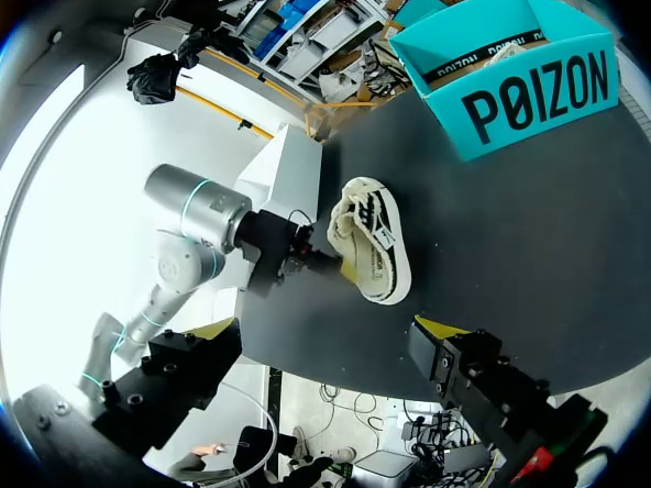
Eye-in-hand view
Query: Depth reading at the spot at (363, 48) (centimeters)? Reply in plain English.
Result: It's about 170.0 cm away.
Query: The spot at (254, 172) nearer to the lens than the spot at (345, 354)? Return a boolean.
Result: false
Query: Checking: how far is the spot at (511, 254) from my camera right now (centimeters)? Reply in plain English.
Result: 23.6 cm from the camera.
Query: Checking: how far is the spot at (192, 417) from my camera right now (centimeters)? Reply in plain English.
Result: Depth: 111.5 cm.
